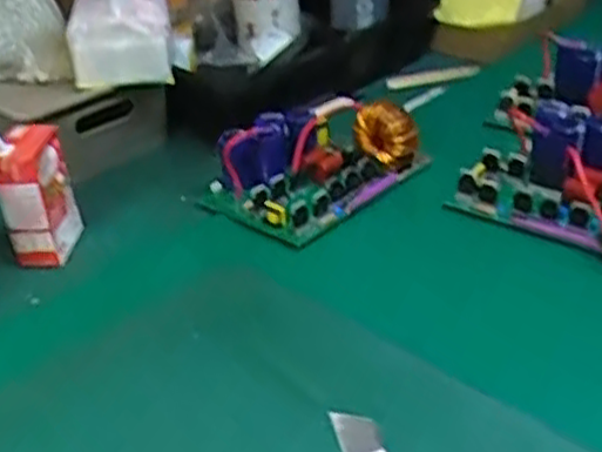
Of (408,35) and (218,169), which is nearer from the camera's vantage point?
(218,169)

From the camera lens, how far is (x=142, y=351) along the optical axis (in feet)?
1.929

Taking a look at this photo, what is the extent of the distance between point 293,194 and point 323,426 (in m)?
0.267

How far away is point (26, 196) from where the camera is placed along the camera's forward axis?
65.0 cm

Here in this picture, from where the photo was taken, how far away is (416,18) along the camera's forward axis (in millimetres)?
1045

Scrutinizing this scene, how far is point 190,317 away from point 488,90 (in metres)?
0.406

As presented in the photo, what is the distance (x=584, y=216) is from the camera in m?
0.656

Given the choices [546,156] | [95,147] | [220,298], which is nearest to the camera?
[220,298]

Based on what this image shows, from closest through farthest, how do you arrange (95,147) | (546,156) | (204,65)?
1. (546,156)
2. (95,147)
3. (204,65)

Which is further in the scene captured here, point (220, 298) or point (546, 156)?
point (546, 156)

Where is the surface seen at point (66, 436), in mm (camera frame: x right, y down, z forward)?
(-152, 137, 521)

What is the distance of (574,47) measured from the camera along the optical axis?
87.6 centimetres

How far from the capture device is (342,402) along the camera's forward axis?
540 mm

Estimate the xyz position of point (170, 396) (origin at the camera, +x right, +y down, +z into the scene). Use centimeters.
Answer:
(-8.9, 11.6, 55.0)

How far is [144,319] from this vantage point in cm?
61.8

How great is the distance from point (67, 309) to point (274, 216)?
0.188m

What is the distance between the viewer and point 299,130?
77.8 centimetres

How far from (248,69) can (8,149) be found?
1.332ft

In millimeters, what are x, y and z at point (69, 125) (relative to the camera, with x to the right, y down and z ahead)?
(-225, -98, 780)

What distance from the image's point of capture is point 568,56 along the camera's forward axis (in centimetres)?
85.9

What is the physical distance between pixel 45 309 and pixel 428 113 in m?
0.487

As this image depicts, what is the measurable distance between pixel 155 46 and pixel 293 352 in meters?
0.348

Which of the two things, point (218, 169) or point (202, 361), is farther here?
point (218, 169)
